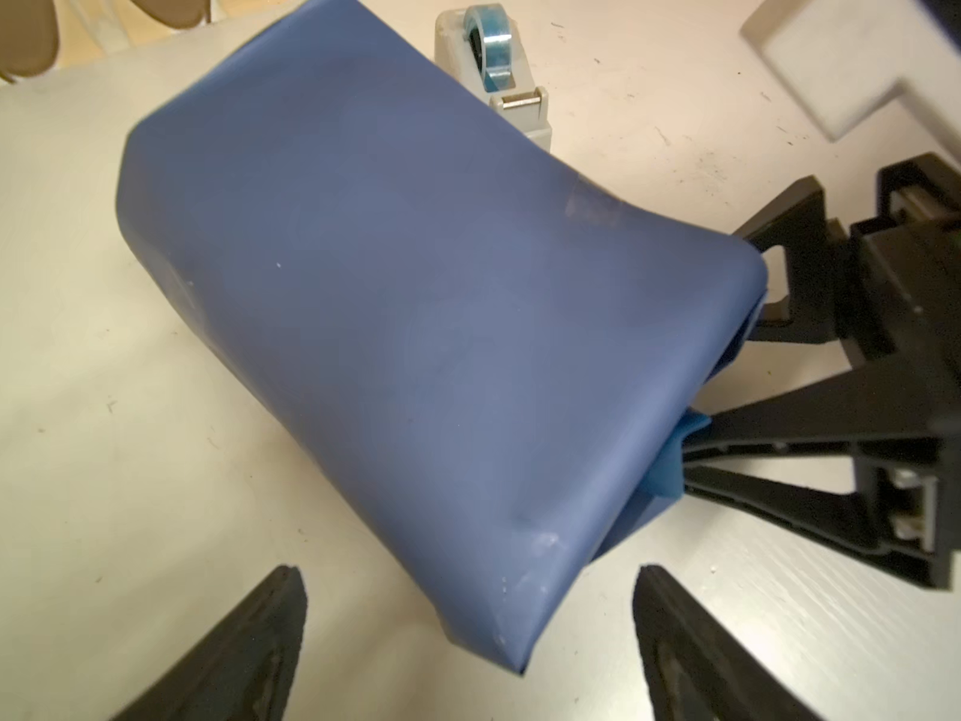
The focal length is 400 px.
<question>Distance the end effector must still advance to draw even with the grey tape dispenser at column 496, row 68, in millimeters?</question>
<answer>252</answer>
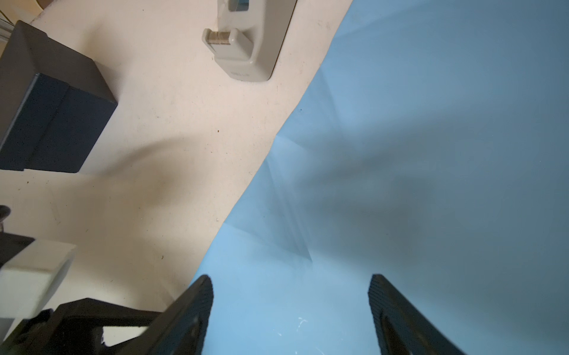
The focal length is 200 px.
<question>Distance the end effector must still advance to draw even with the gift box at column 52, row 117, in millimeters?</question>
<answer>185</answer>
